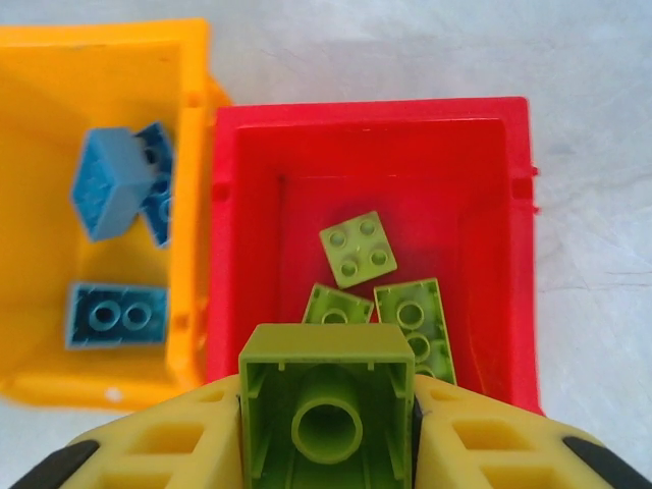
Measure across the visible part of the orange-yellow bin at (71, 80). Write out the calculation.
Actual span ≈ 17.6 cm
Edges: (114, 24), (114, 406)
Span in pixels = 406 - 24 = 382 px
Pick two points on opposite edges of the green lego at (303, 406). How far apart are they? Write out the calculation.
Actual span ≈ 3.1 cm
Edges: (240, 406), (412, 406)
Span in pixels = 412 - 240 = 172 px
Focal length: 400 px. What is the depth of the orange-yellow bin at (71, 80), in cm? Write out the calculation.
Depth = focal length × actual span / span in pixels = 400 × 17.6 / 382 = 18.4 cm
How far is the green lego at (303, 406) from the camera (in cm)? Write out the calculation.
Depth = focal length × actual span / span in pixels = 400 × 3.1 / 172 = 7.2 cm
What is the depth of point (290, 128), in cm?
15.6
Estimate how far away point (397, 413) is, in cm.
7.4
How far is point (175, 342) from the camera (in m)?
0.153
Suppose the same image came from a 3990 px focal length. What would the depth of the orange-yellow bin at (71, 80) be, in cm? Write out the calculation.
Depth = focal length × actual span / span in pixels = 3990 × 17.6 / 382 = 183.8 cm
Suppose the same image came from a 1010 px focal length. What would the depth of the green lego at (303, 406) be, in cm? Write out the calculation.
Depth = focal length × actual span / span in pixels = 1010 × 3.1 / 172 = 18.2 cm
